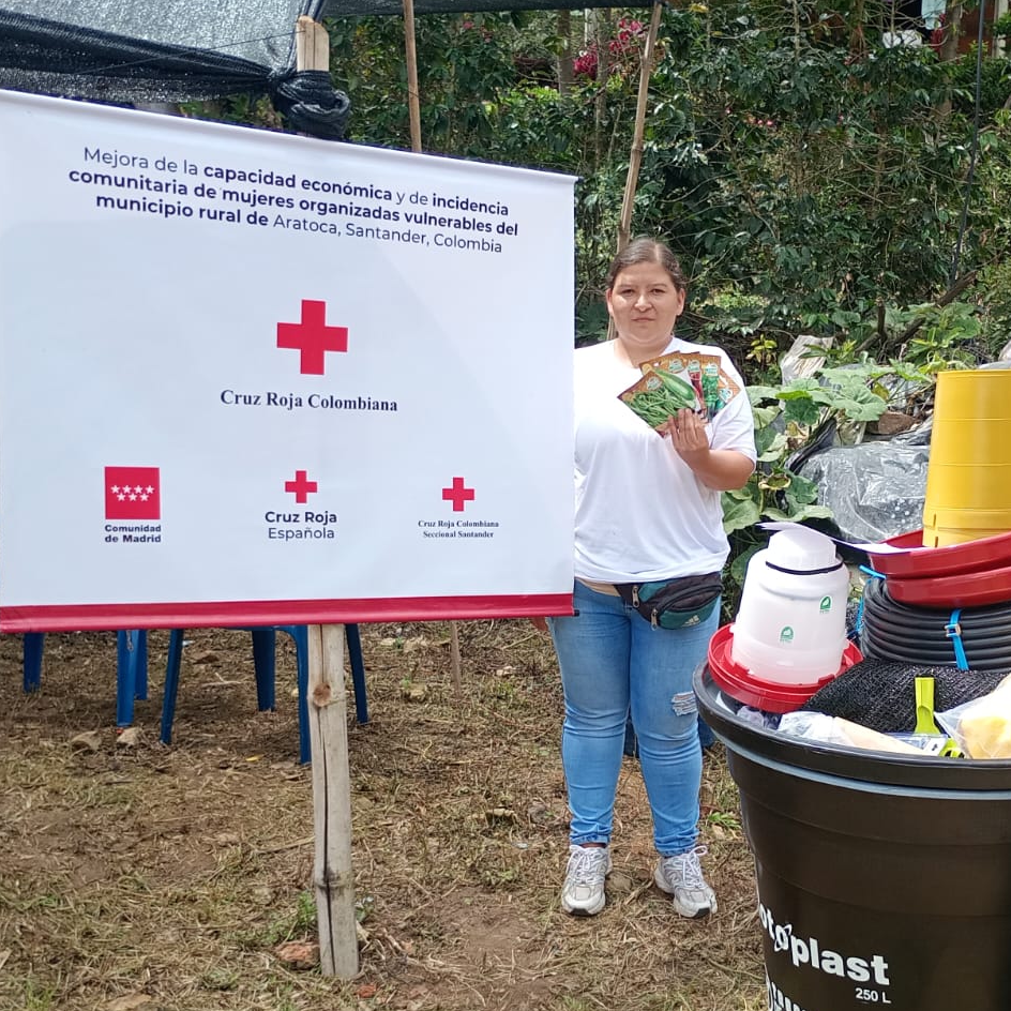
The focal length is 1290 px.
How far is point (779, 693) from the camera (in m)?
2.338
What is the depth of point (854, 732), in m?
2.076
